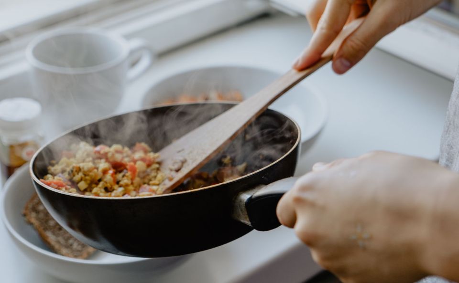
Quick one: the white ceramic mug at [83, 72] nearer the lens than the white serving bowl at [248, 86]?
yes

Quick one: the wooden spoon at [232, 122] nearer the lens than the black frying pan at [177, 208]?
no

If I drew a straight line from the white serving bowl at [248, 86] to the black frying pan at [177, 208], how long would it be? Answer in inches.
roughly 13 in

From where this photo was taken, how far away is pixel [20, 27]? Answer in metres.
roughly 0.84 m

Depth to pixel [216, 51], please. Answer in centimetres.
roughly 92 cm

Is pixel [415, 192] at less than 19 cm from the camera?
no

